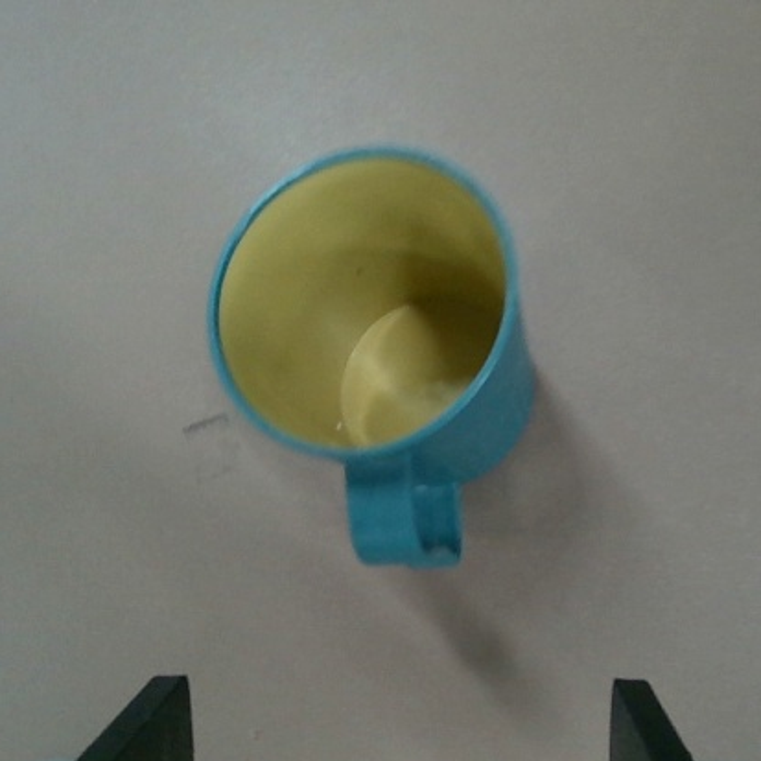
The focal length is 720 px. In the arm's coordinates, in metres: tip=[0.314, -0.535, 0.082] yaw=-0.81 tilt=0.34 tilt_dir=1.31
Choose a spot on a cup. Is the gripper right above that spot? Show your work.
Cup: at (363, 321)
Where the gripper would land: (464, 675)
Offset right in the image: about -0.034 m
Offset up in the image: about 0.130 m
Image right, in the arm's axes = (cos(yaw), sin(yaw)) = (cos(-0.81), sin(-0.81)) = (0.689, -0.724)
Image up, in the arm's axes = (-sin(yaw), cos(yaw)) = (0.724, 0.689)
Move = offset right * image right + offset up * image up = -0.034 * (0.689, -0.724) + 0.130 * (0.724, 0.689) = (0.071, 0.114) m
New position = tip + move = (0.314, -0.535) + (0.071, 0.114) = (0.385, -0.421) m
Length of the move = sqrt(0.071^2 + 0.114^2) = 0.134 m
Lined up (within 0.02 m)? 0.134 >= 0.02, so no
